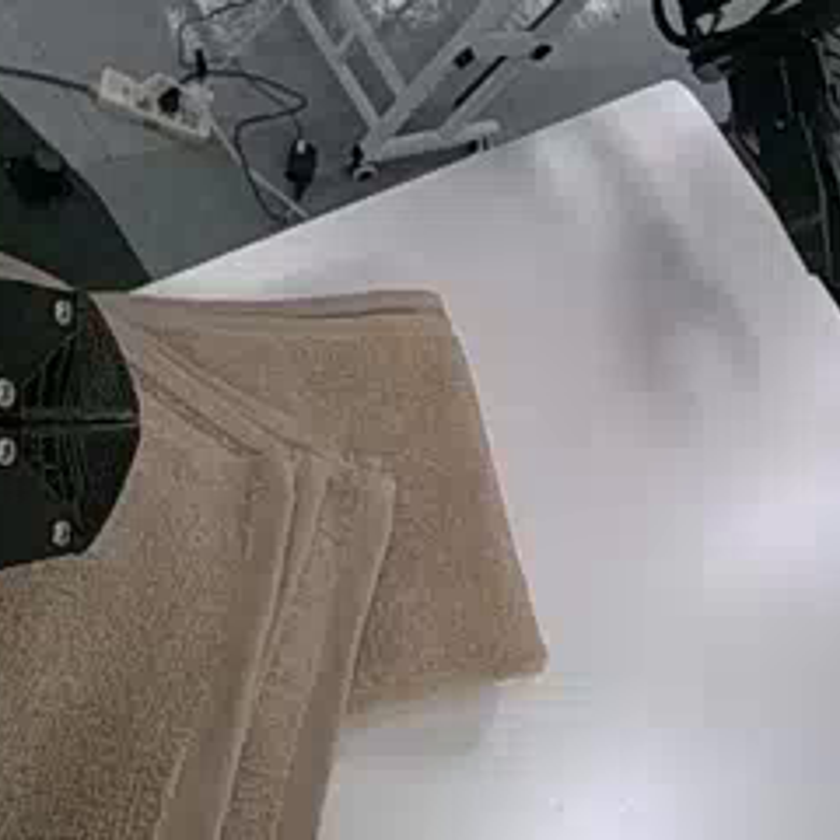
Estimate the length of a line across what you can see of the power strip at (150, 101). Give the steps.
Real size ≈ 19.6 cm
Edge pixels: (101, 88), (212, 118)
Size in pixels = √((212 - 101)² + (118 - 88)²) = 115 px
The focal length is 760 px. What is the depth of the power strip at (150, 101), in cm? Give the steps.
Depth = focal length · real size / size in pixels = 760 · 19.6 / 115 = 129.5 cm
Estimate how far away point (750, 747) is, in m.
0.427
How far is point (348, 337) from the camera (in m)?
0.340
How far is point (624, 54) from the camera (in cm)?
273.6
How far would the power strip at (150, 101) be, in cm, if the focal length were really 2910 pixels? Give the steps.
Depth = focal length · real size / size in pixels = 2910 · 19.6 / 115 = 496.0 cm
